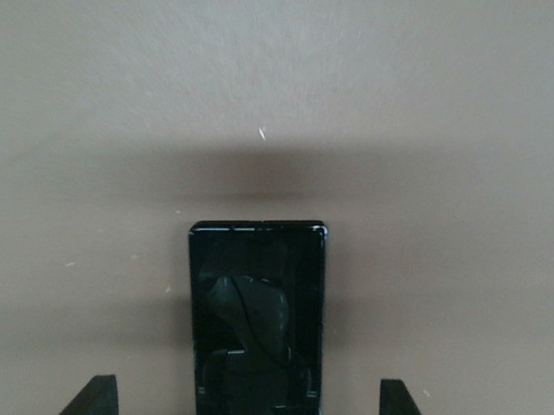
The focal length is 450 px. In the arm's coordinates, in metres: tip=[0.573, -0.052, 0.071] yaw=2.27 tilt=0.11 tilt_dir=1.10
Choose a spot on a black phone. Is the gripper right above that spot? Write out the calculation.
Black phone: at (258, 271)
Where the gripper would land: (254, 311)
Gap right in the image ≈ 0.003 m
Gap up in the image ≈ 0.022 m
Image right, in the arm's axes = (cos(yaw), sin(yaw)) = (cos(2.27), sin(2.27)) = (-0.644, 0.765)
Image up, in the arm's axes = (-sin(yaw), cos(yaw)) = (-0.765, -0.644)
Move = gap right × image right + gap up × image up = 0.003 × (-0.644, 0.765) + 0.022 × (-0.765, -0.644) = (-0.019, -0.012) m
Target = tip + move = (0.573, -0.052) + (-0.019, -0.012) = (0.554, -0.064) m
Length of the move = √((-0.019)² + (-0.012)²) = 0.022 m
Lined up (within 0.02 m)? 0.022 ≥ 0.02, so no
